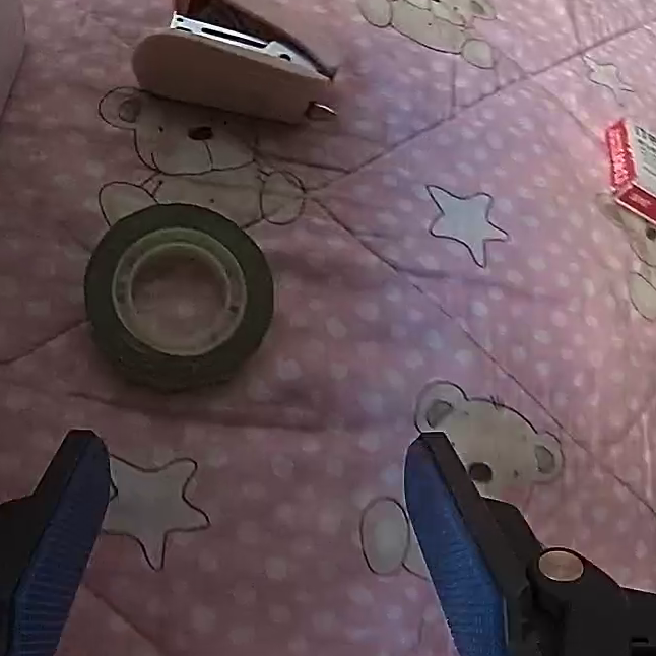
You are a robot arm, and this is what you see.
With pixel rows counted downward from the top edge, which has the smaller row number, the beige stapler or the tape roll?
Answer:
The beige stapler
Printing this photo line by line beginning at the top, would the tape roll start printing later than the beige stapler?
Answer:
Yes
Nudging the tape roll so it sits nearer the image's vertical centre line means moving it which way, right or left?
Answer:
Right
